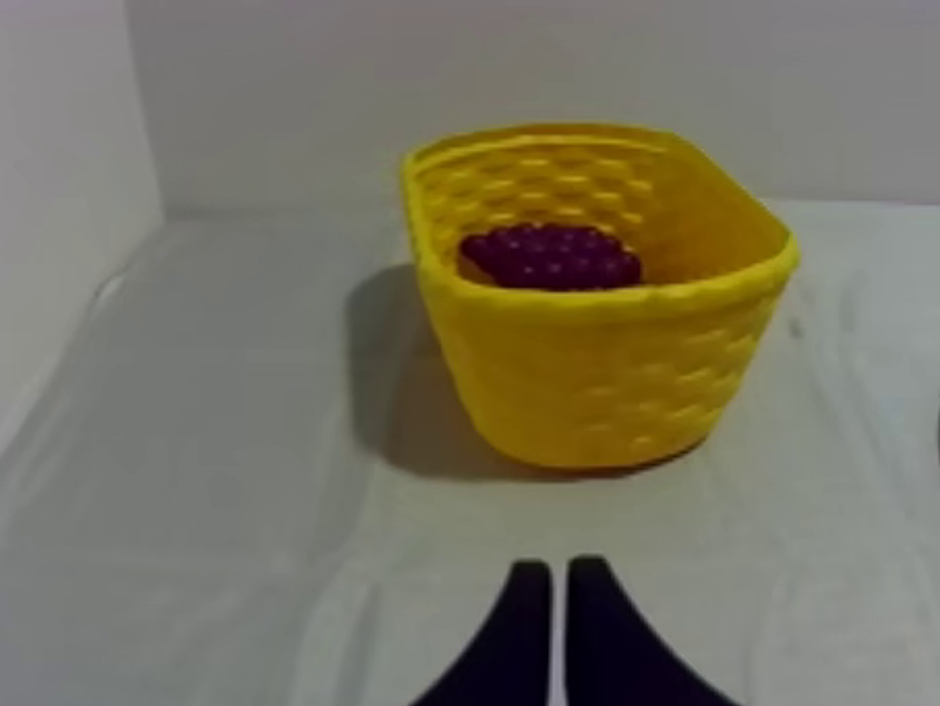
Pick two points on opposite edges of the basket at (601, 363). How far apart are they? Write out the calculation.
Physical size: about 17.7 cm
Opposite edges: (429, 317), (796, 265)
Size in pixels = sqrt((796 - 429)^2 + (317 - 265)^2) = 371 px
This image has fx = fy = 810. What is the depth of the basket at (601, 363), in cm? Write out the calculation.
Depth = focal length * physical size / size in pixels = 810 * 17.7 / 371 = 38.6 cm
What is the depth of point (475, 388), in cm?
39.0
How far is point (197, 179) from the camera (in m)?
0.69
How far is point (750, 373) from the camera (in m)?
0.49
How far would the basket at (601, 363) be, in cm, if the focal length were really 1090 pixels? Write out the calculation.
Depth = focal length * physical size / size in pixels = 1090 * 17.7 / 371 = 52.0 cm
